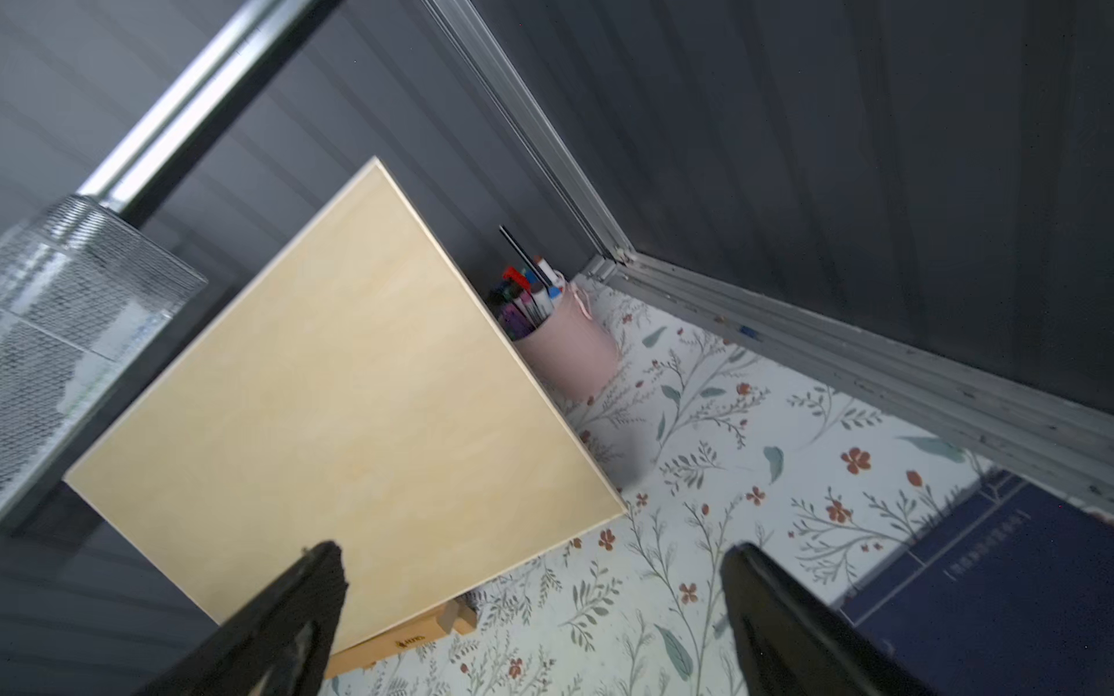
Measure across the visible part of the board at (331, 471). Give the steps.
True size ≈ 29.2 cm
Opposite edges: (220, 316), (430, 607)
Apparent size = √((430 - 220)² + (607 - 316)²) = 359 px
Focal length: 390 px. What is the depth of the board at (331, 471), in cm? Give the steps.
Depth = focal length × true size / apparent size = 390 × 29.2 / 359 = 31.7 cm
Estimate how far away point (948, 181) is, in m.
0.204
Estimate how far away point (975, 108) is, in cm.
17.4
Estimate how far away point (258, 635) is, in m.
0.072
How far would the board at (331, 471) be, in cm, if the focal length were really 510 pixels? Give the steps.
Depth = focal length × true size / apparent size = 510 × 29.2 / 359 = 41.5 cm
